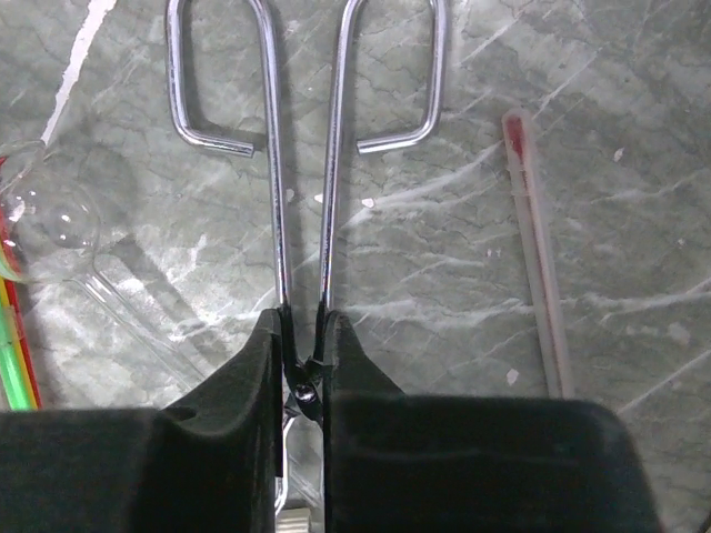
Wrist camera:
**How far off is pixel <494, 238> from whoever took this picture?**
14.8 cm

**How much is the distance from pixel <701, 380> to pixel <494, 238>?**
8.6 cm

**From the camera's point of view, is pixel <386, 168> or pixel <701, 380> farther away?**
Pixel <701, 380>

**depth from camera for pixel <272, 201>**
14.2 cm

**How far is pixel <16, 223> to pixel <454, 144>?**
13.1 cm

**Looking at this photo, what's the depth of pixel <454, 144>?**
14.0 cm

**Tell me the distance between the camera and pixel <16, 223>.**
13.6 cm

**i need the depth for pixel <20, 83>**
13.1 cm

